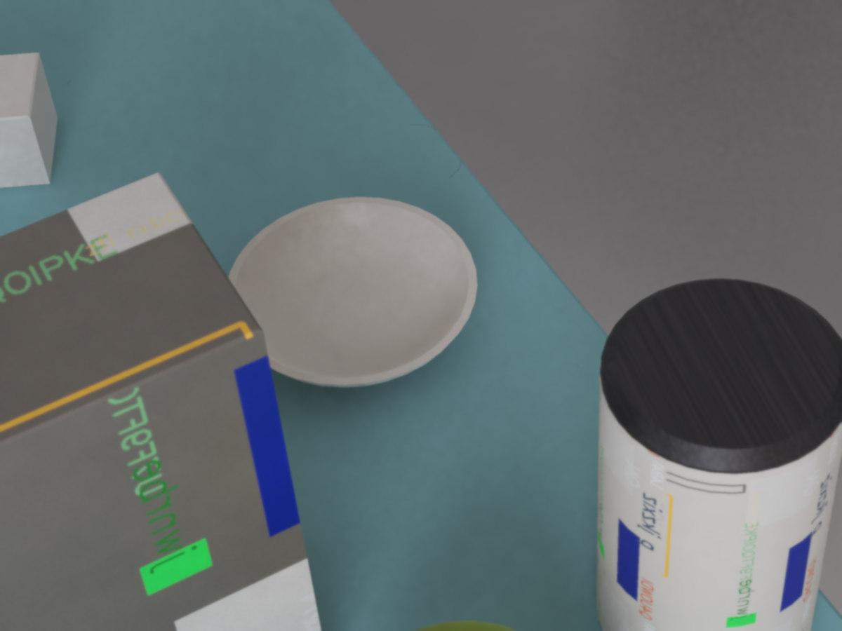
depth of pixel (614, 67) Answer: 1.907 metres
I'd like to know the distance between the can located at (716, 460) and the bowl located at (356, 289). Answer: 0.230 metres
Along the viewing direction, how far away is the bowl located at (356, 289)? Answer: 0.678 metres
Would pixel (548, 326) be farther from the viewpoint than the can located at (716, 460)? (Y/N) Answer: Y
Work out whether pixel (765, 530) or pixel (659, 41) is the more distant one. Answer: Pixel (659, 41)
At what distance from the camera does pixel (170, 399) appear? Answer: 0.448 metres
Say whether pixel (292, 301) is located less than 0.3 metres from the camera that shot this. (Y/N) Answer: N
